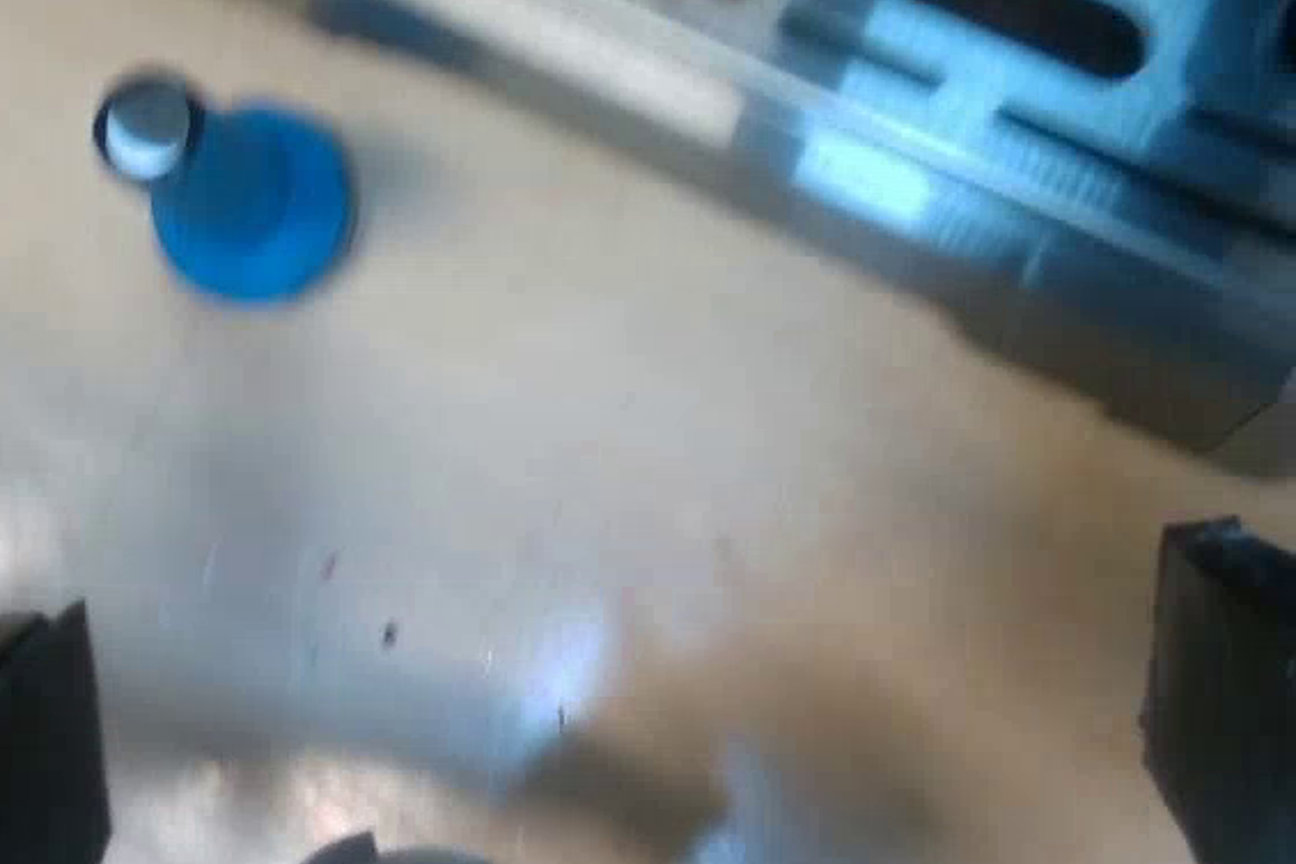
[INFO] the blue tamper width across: 0.050 meters
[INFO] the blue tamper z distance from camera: 0.327 meters
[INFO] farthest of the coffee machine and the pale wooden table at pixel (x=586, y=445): the pale wooden table
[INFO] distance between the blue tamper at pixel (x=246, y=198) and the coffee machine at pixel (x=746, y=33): 0.121 meters
